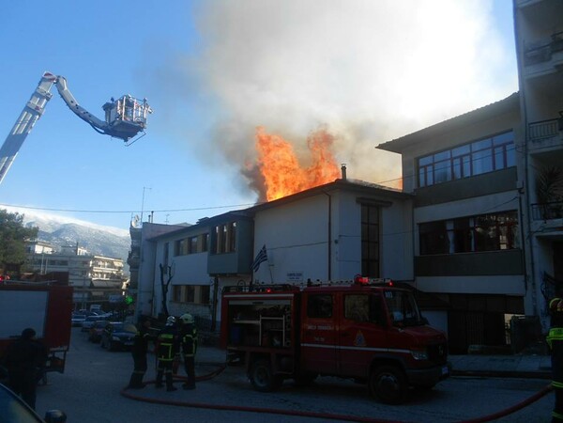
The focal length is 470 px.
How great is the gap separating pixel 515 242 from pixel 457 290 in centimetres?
319

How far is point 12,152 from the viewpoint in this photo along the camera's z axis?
68.8ft

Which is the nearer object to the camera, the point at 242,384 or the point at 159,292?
the point at 242,384

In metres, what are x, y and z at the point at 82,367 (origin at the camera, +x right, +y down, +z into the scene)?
(-6.78, 5.28, 16.08)

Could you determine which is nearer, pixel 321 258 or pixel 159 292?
pixel 321 258

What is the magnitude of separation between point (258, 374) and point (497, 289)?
11452mm

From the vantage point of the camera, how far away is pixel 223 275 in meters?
27.1

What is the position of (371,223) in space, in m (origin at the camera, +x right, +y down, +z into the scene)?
(3.97, 0.52, 20.94)

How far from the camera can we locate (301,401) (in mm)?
9672

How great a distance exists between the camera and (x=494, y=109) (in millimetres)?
18469

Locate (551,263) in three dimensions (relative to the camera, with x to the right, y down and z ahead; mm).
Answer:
(9624, 1858, 16875)

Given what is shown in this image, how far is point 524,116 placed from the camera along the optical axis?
669 inches

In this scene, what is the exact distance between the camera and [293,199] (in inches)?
872

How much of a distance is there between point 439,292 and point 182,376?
12440mm

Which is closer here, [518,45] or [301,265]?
[518,45]

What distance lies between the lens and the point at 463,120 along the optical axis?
778 inches

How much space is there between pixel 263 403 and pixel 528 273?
1206 cm

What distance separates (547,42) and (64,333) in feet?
60.8

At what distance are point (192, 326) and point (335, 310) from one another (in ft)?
12.4

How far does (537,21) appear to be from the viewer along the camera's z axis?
711 inches

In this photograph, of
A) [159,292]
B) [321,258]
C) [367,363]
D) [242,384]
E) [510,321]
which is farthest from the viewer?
[159,292]

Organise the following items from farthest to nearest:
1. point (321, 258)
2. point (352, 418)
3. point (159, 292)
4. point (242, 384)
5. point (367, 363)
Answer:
point (159, 292) → point (321, 258) → point (242, 384) → point (367, 363) → point (352, 418)

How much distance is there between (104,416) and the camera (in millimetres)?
8172
